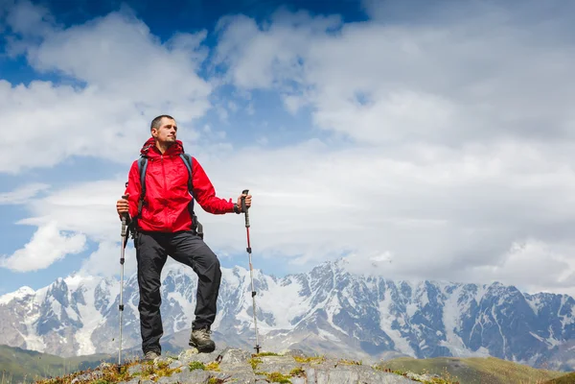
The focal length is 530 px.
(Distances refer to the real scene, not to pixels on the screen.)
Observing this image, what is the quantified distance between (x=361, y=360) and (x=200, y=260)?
398 cm

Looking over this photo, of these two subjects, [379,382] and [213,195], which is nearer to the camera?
[379,382]

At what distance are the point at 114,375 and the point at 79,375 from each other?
1450 mm

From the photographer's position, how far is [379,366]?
416 inches

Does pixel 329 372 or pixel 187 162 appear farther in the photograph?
pixel 187 162

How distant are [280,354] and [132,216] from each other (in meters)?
4.43

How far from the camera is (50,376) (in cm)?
1194

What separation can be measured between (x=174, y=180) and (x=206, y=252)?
66.2 inches

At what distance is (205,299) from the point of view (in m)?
11.0

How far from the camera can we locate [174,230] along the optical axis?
11164 millimetres

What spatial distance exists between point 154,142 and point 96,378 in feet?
16.6

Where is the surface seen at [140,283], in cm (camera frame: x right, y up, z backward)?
(-318, -198, -1136)

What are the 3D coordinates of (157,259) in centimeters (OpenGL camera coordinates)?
(-282, -147, -1144)

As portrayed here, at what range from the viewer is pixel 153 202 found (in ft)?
36.6

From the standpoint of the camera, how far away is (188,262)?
11352mm

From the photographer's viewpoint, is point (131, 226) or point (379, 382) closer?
point (379, 382)

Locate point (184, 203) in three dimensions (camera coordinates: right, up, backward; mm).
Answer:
(-2223, -238, -11352)

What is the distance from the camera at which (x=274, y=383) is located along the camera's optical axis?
9.23 m

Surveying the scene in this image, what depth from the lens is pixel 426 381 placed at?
33.1 feet

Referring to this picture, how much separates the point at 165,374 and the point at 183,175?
4103 mm

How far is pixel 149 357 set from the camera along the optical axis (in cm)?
1119
